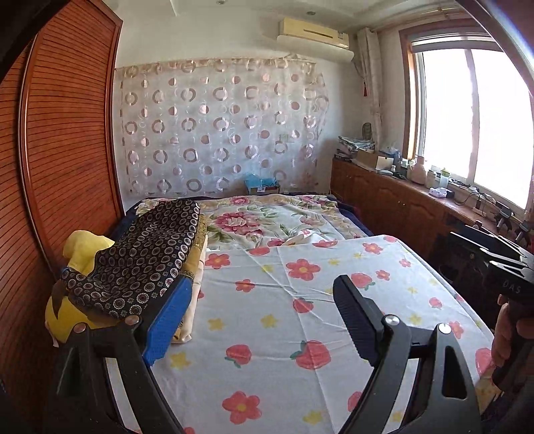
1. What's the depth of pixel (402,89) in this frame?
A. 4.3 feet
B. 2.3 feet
A. 4.3 feet
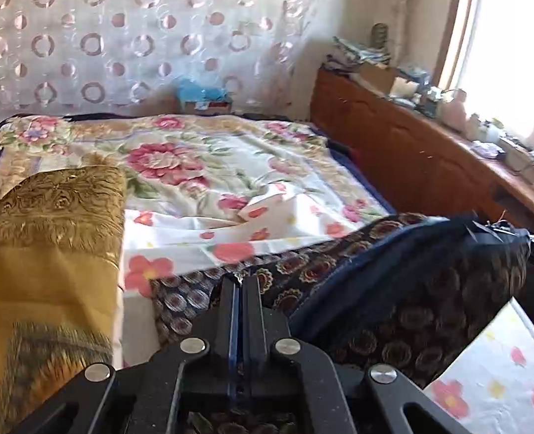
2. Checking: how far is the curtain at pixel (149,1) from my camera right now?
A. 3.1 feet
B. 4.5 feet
B. 4.5 feet
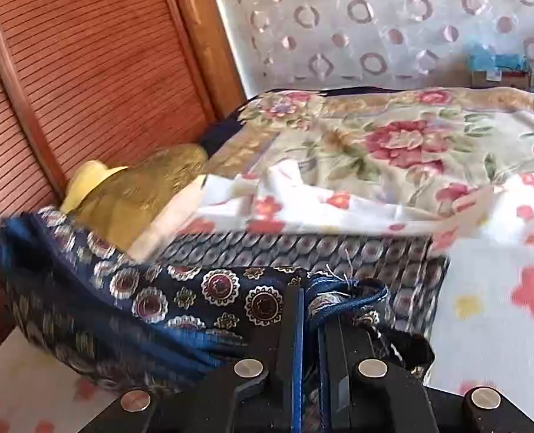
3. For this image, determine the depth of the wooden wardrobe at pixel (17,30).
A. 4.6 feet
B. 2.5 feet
B. 2.5 feet
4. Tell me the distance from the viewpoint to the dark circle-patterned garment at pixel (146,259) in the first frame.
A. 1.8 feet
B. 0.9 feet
B. 0.9 feet
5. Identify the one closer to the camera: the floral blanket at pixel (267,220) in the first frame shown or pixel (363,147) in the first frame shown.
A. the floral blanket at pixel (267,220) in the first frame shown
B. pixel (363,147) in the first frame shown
A. the floral blanket at pixel (267,220) in the first frame shown
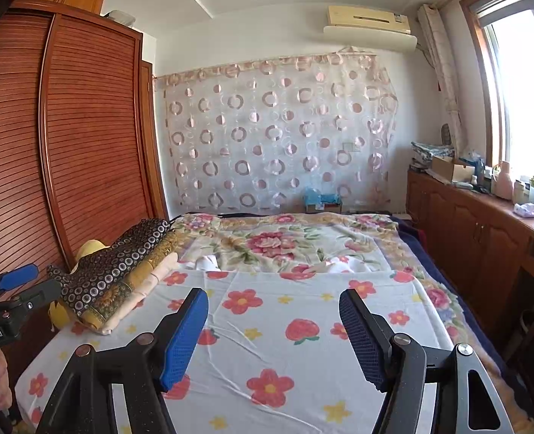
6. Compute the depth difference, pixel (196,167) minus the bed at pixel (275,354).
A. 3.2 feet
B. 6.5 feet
B. 6.5 feet
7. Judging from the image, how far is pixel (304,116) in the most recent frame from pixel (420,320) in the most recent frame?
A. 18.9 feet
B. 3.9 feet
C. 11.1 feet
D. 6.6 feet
D. 6.6 feet
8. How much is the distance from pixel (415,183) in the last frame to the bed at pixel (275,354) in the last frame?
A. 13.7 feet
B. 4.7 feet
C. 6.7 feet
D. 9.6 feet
C. 6.7 feet
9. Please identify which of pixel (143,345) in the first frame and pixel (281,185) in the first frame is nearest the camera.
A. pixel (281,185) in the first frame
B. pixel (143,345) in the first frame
B. pixel (143,345) in the first frame
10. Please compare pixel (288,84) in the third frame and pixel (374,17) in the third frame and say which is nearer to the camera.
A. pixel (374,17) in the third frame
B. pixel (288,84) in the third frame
A. pixel (374,17) in the third frame
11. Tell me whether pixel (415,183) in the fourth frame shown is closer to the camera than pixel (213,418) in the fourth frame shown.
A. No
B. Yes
A. No
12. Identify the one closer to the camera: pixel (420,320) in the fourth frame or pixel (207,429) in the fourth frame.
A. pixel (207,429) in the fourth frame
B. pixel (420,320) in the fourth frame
A. pixel (207,429) in the fourth frame
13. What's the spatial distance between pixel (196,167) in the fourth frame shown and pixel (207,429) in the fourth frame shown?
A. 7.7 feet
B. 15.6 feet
A. 7.7 feet
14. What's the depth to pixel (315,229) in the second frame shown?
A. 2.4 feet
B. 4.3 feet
A. 2.4 feet
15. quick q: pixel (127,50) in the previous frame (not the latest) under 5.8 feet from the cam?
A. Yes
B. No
A. Yes
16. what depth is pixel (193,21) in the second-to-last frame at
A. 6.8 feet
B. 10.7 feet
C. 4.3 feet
C. 4.3 feet
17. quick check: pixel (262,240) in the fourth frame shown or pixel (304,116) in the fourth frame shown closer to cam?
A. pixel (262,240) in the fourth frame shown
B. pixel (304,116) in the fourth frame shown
A. pixel (262,240) in the fourth frame shown
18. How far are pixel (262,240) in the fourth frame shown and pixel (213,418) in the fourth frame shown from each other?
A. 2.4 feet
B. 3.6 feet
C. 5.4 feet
B. 3.6 feet
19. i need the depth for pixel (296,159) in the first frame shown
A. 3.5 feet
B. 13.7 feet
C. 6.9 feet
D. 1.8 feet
C. 6.9 feet
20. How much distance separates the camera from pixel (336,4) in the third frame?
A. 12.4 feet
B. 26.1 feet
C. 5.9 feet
C. 5.9 feet
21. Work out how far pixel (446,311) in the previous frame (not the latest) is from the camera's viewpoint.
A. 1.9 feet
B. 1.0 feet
B. 1.0 feet
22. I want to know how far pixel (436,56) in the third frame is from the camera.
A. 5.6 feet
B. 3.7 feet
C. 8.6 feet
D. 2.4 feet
A. 5.6 feet
